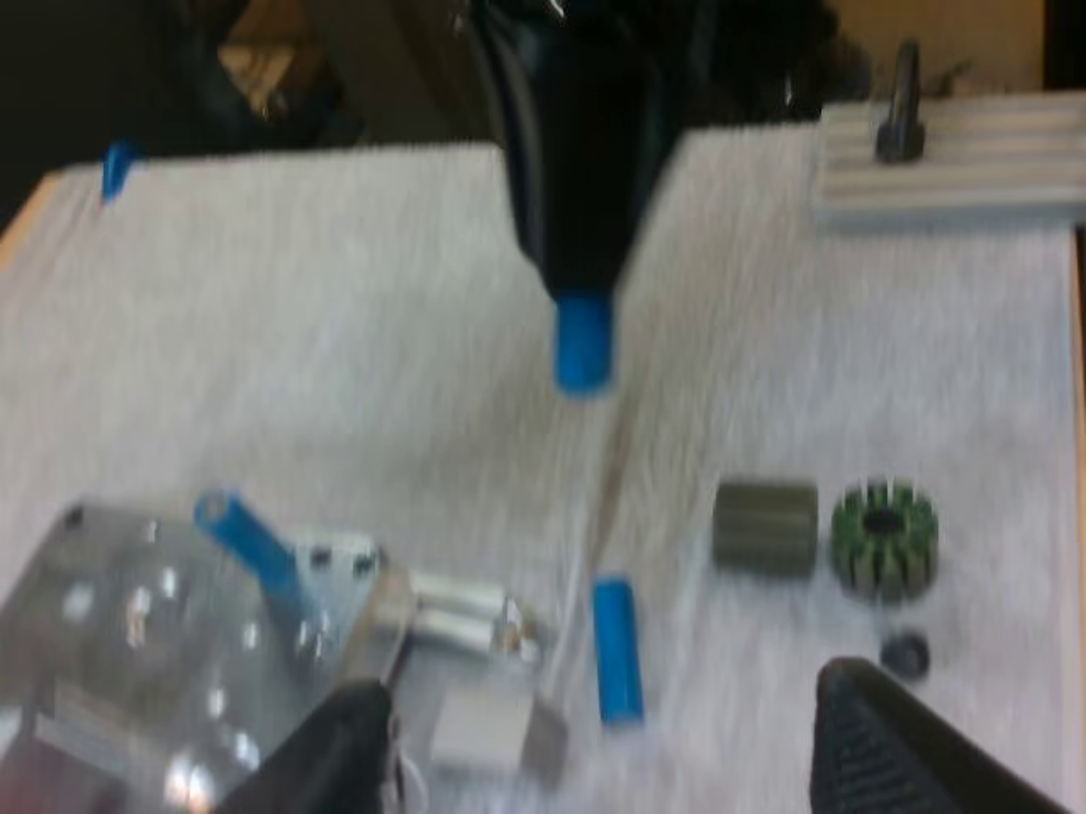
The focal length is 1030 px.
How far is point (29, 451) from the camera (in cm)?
62.0
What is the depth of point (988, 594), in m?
0.42
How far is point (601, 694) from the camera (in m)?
0.43
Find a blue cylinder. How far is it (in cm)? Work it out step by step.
Location: (613, 594)
Endpoints: (612, 577), (622, 722)
Size in pixels = √((622 - 612)² + (722 - 577)²) = 145 px
True size ≈ 6.4 cm
Depth = focal length × true size / size in pixels = 1030 × 6.4 / 145 = 45.5 cm
